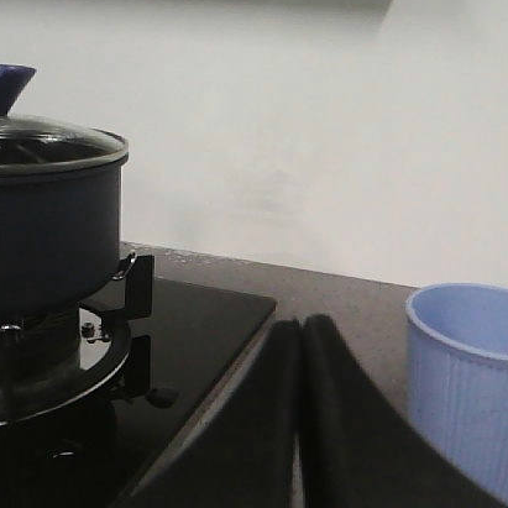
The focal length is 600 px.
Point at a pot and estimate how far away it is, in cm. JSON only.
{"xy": [12, 198], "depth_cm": 31.0}
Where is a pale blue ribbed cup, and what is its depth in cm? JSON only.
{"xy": [507, 335], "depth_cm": 31.5}
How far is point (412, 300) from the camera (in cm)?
29.2
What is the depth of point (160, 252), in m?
0.631
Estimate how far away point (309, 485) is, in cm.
8.9
